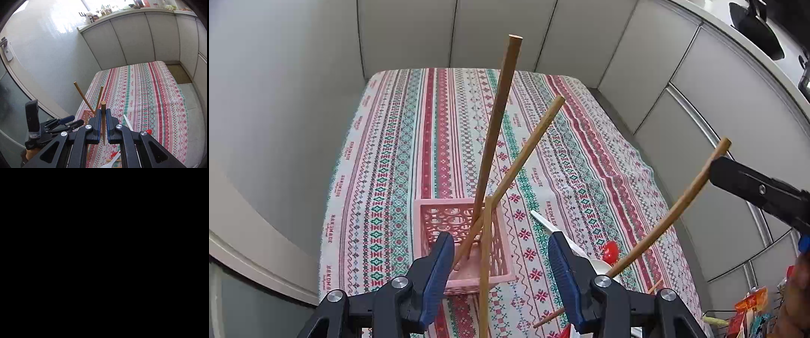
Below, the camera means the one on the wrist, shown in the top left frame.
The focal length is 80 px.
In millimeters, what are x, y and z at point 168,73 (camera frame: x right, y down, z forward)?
(410, -112, 375)

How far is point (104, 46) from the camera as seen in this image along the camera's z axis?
90.7 centimetres

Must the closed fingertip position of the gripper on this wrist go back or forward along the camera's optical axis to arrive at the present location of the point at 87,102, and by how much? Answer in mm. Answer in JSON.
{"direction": "forward", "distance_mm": 143}

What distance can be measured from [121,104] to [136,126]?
144mm

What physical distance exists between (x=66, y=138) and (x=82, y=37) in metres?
1.100

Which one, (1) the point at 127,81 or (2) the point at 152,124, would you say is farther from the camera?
(1) the point at 127,81

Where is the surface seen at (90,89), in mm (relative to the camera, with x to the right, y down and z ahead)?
(-101, -15, 597)

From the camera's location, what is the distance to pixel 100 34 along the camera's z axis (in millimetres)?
788

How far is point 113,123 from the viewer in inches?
3.46

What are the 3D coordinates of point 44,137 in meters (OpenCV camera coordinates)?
(-0.128, 0.099, 0.114)

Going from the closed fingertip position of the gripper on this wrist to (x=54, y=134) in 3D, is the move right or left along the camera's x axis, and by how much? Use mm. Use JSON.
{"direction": "left", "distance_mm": 110}

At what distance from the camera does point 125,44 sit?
81.2 cm

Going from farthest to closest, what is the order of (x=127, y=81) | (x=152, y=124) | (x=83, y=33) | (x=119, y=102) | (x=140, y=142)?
(x=83, y=33)
(x=127, y=81)
(x=119, y=102)
(x=152, y=124)
(x=140, y=142)

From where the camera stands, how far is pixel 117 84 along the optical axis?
1.674ft

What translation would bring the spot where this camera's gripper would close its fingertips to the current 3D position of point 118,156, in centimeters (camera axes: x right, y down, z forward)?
(5.6, 21.5, 9.6)

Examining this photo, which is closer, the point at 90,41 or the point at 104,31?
the point at 104,31

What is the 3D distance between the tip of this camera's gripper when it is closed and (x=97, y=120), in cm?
3.4

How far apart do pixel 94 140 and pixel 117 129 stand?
2.5cm

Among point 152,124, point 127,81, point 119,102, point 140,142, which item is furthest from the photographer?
point 127,81

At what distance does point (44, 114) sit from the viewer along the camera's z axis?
34.9 cm

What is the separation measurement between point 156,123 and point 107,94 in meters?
0.326

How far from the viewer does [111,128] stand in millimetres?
78

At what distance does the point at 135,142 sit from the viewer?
0.062 meters

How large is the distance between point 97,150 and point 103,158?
50 mm

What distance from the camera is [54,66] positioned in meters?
0.527

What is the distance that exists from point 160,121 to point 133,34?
0.879 m

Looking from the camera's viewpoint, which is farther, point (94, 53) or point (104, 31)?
point (94, 53)
